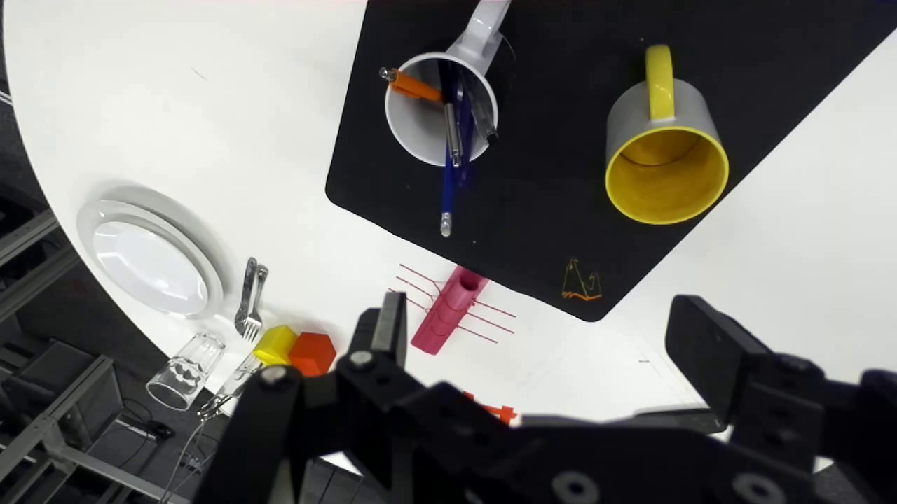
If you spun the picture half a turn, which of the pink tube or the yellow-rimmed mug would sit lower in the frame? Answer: The yellow-rimmed mug.
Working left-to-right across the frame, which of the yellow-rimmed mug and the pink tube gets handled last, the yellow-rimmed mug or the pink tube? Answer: The yellow-rimmed mug.
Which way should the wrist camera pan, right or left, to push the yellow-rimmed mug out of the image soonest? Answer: Left.
